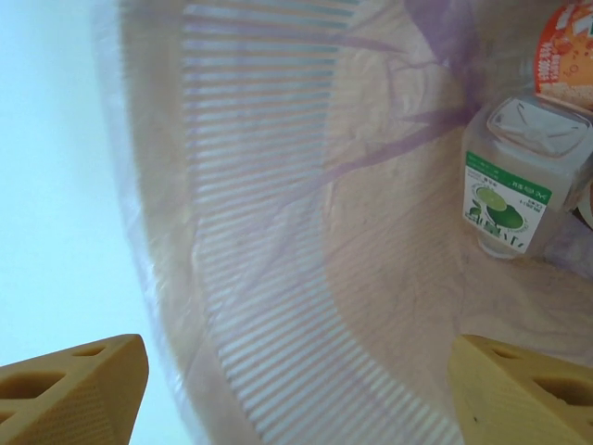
- Where is the orange label located at (570, 47) left-right relative to the gripper fingers, and how far (m)?
- 0.137 m right
- How far should the hand move laterally to line up with the green-and-white label located at (505, 177) (m)?
- 0.126 m right
- how far forward must the claw go to be level with the orange label located at (570, 47)
In m, please.
- 0.136 m
- Say whether I should move up or down, in my camera's view, to point at the orange label located at (570, 47).
- Up
